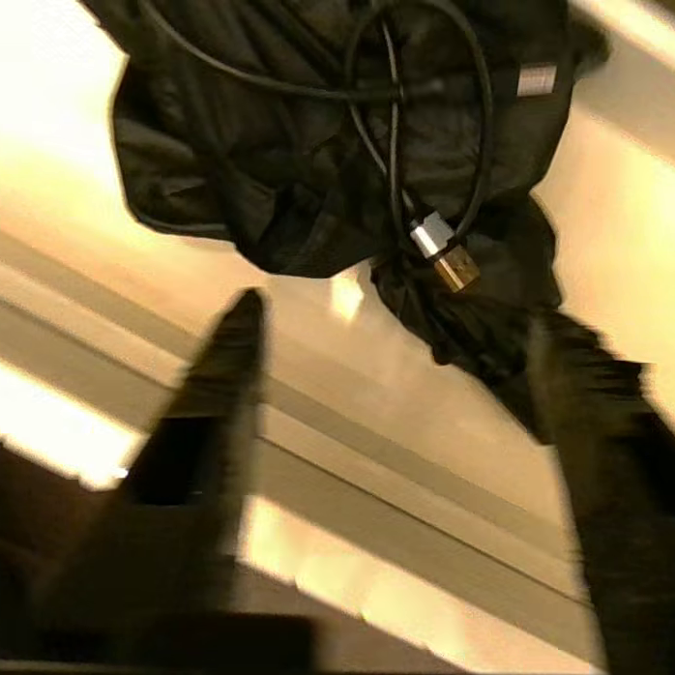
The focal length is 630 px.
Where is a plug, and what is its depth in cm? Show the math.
Location: (454, 267)
Edges: (422, 221), (469, 285)
Size in pixels = √((469 − 422)² + (285 − 221)²) = 79 px
Real size ≈ 2.9 cm
Distance = focal length × real size / size in pixels = 630 × 2.9 / 79 = 23.1 cm
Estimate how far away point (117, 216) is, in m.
0.27
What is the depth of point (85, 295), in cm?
26.4
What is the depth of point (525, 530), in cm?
29.9
